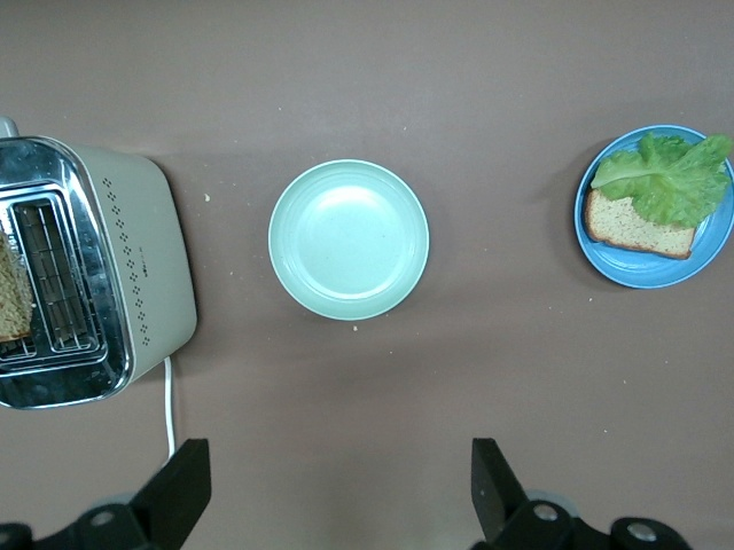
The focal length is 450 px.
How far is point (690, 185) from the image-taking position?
20.47 inches

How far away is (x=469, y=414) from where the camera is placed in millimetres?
610

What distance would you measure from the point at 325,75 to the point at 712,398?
2.194ft

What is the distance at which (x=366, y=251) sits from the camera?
565 millimetres

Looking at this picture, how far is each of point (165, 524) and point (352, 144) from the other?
0.491 m

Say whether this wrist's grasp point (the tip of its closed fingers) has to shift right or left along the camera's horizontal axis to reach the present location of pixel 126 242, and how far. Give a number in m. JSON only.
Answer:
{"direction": "left", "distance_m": 0.226}

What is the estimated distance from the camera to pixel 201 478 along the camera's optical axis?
5.62 inches

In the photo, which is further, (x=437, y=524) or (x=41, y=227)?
(x=437, y=524)

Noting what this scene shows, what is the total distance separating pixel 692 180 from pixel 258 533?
0.742 metres

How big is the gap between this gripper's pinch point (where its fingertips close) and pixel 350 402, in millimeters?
457

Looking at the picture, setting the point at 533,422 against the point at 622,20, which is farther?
the point at 533,422

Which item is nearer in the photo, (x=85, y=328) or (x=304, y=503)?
(x=85, y=328)

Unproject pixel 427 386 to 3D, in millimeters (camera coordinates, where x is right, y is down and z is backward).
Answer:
(77, 145, -603)

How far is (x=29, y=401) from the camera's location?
41.8 cm

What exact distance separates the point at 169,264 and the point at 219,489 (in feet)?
1.126

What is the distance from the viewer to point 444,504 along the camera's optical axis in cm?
63.4

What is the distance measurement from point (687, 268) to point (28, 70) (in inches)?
33.50

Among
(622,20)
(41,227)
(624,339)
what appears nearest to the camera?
(41,227)

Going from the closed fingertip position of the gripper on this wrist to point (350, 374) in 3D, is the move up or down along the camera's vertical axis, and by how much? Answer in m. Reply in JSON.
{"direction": "down", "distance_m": 0.065}

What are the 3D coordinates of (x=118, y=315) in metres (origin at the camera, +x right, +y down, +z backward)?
(-0.233, 0.033, -0.408)

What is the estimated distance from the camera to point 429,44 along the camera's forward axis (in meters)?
0.528

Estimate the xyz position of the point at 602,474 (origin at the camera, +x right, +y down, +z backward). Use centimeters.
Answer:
(32.9, 27.7, -62.5)

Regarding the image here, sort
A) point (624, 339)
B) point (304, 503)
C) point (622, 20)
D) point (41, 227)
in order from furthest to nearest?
1. point (304, 503)
2. point (624, 339)
3. point (622, 20)
4. point (41, 227)

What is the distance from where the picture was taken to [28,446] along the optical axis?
62.2cm

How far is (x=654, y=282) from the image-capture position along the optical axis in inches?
21.94

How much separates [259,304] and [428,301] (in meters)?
0.222

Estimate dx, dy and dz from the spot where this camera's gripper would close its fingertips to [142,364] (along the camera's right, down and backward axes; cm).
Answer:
(-21.7, 2.3, -27.6)
